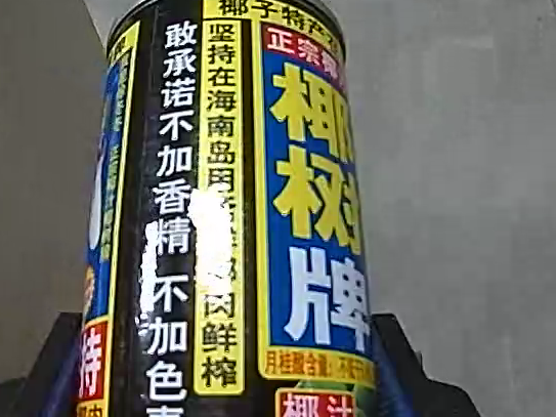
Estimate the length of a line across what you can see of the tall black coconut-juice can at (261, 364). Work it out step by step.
Actual size ≈ 4.6 cm
Edge pixels: (79, 366), (373, 363)
Apparent size = sqrt((373 - 79)^2 + (366 - 363)^2) = 294 px
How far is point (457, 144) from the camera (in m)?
1.15
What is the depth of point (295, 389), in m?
0.09
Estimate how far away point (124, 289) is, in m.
0.09
